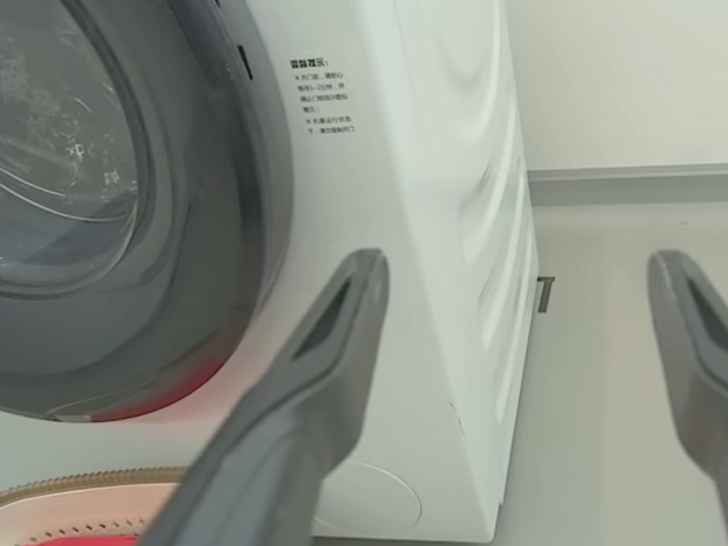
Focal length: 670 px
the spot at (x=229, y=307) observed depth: 440 millimeters
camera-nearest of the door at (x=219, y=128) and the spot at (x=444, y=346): the door at (x=219, y=128)
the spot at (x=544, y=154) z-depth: 1011 millimeters
